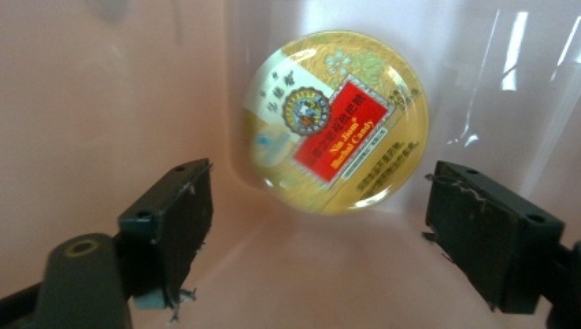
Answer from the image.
### How far is point (504, 200) from me, looking through this camera (inches)? A rough figure will do. Leave out the unit.
3

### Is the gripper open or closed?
It is open.

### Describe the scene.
A gold candy tin with a red label rests inside a pale pinkish container with smooth, shiny walls. Two dark gripper fingers reach in from the left and right edges of the view.

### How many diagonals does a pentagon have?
A pentagon has five diagonals.

### Can you tell me which is farther away, point (481, 210) or point (466, 163)?
point (466, 163)

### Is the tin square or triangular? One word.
Round

### Depth estimate for point (270, 170), please. (in inches) A rough figure will do. Leave out the unit.
5

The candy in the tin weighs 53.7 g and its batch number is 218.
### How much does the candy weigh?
53.7 g

### At what distance from the camera does the candy tin near (336, 124) appear (inches)? A rough figure will do. Leave out the unit.
5

